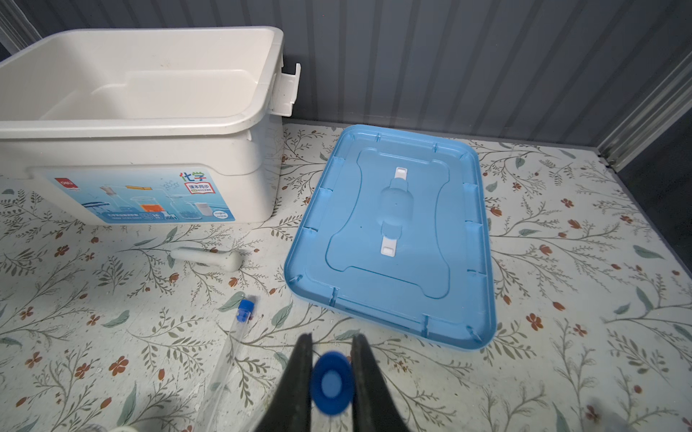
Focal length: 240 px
Looking at this photo, what's the depth of the white rod located at x=205, y=257? Use a full sentence. Answer: From the look of it, the white rod located at x=205, y=257 is 12.1 in from the camera.
How far back from the lens is the open white bin located at x=150, y=127? Use a full sentence. Answer: Relative to the camera, the open white bin located at x=150, y=127 sits at a depth of 8.3 in.
Using depth, how far is the table located at x=561, y=262 from the blue lid located at x=393, y=243? Use a full sentence. Answer: The estimated distance from the blue lid located at x=393, y=243 to the table located at x=561, y=262 is 8.6 in.
ok so the blue lid located at x=393, y=243 and the blue-capped tube located at x=332, y=383, which one is further away from the camera in this shot
Use a full sentence. Answer: For the blue lid located at x=393, y=243 versus the blue-capped tube located at x=332, y=383, the deeper object is the blue lid.
